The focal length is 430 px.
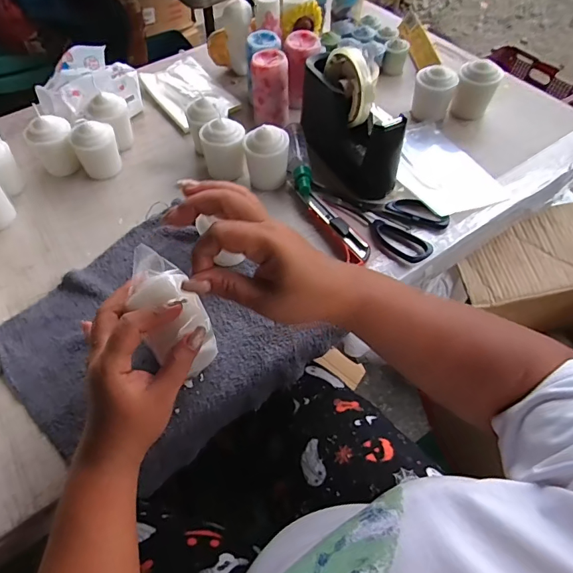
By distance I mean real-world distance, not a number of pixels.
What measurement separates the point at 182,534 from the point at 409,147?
59.5 centimetres

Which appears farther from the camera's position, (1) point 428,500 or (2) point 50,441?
(2) point 50,441

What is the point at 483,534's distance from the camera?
23.8 cm

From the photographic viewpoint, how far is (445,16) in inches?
94.39

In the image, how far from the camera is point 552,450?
279mm

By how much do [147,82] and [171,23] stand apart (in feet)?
4.547

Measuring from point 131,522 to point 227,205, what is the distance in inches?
9.49

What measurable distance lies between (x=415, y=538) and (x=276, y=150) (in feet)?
1.414

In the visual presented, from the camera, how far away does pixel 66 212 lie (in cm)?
54.4

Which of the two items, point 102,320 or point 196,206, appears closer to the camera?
point 196,206

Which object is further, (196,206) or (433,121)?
(433,121)

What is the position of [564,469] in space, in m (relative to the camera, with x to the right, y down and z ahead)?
(0.160, 0.106, 0.255)

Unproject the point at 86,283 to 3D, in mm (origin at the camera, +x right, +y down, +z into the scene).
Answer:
(-224, -4, 465)

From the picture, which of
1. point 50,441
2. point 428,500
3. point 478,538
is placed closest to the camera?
point 478,538

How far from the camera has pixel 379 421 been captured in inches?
21.07

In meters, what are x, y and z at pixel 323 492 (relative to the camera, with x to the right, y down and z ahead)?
(0.040, 0.233, 0.483)

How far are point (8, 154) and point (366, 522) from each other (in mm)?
579

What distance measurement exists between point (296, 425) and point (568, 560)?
14.29 inches

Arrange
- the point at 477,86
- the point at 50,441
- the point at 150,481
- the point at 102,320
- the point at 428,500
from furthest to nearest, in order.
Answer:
the point at 477,86 > the point at 150,481 > the point at 50,441 > the point at 102,320 > the point at 428,500

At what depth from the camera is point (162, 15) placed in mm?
1753

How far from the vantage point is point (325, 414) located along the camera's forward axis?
544 mm

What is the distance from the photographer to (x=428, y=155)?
0.625m

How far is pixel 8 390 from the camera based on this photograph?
0.400 m
